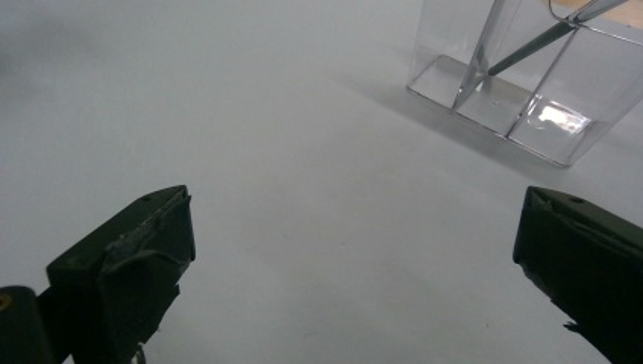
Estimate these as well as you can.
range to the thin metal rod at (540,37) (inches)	7
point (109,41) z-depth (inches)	13
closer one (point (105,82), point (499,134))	point (499,134)
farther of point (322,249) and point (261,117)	point (261,117)
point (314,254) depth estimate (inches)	8
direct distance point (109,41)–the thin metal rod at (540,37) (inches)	14
